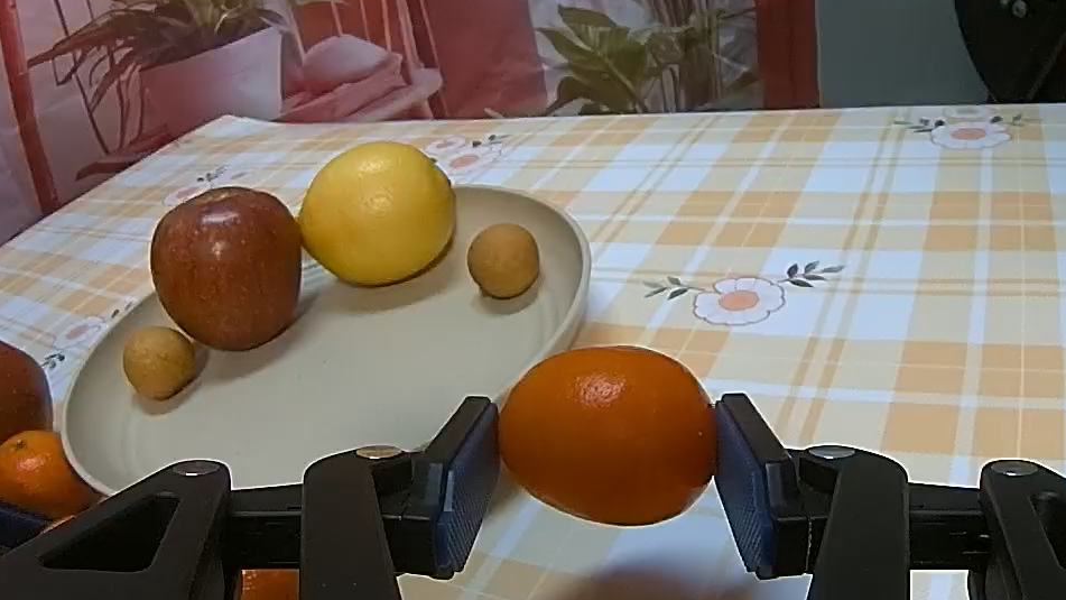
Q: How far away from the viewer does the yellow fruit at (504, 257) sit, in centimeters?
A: roughly 29.5 cm
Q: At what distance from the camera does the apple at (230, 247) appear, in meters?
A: roughly 0.281 m
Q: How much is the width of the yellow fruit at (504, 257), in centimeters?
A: roughly 2.6 cm
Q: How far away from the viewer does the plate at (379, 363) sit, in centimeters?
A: roughly 28.0 cm
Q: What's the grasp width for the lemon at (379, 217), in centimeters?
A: roughly 5.8 cm
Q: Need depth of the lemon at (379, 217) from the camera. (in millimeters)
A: roughly 306 mm
